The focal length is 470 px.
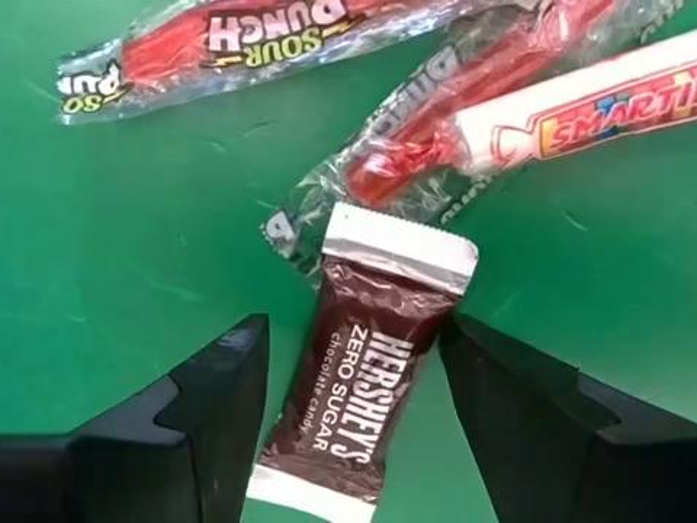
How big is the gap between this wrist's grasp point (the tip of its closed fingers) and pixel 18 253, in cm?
8.8

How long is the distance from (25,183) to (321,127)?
7.2 cm

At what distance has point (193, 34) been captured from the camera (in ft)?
0.305

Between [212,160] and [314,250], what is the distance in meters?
0.029

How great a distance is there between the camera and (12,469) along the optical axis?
3.2 centimetres

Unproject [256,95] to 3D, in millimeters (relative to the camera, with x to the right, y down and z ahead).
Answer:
(-19, -34, 95)

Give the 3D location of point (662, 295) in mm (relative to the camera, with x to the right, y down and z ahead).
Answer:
(63, 7, 96)

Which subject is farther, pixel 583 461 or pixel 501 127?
pixel 501 127

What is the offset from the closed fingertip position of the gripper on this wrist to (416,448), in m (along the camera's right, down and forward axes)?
(0.011, 0.025, 0.001)

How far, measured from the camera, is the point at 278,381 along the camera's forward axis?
4.36 inches

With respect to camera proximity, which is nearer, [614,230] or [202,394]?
[202,394]

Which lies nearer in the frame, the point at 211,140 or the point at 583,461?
the point at 583,461

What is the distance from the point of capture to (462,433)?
109 millimetres

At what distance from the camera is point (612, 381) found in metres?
0.102

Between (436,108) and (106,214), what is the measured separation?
0.076 m

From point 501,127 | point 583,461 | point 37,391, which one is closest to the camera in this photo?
point 583,461

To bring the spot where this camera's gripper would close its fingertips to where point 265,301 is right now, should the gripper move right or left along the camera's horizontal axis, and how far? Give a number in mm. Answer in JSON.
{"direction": "left", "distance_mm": 24}

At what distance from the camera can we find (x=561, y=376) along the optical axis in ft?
0.249

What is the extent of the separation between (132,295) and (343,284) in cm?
5.4

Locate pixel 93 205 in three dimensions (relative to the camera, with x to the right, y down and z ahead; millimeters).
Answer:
(-59, -13, 105)

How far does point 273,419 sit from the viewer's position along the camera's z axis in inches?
4.43

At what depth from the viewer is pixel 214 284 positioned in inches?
4.20

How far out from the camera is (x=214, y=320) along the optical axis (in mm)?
109

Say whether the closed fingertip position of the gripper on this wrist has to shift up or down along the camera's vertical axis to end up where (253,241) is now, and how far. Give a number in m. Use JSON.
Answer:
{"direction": "up", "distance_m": 0.023}

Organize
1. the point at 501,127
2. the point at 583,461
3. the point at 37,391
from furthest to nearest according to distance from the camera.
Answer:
the point at 37,391
the point at 501,127
the point at 583,461

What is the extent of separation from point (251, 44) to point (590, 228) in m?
0.076

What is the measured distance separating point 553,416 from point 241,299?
0.067m
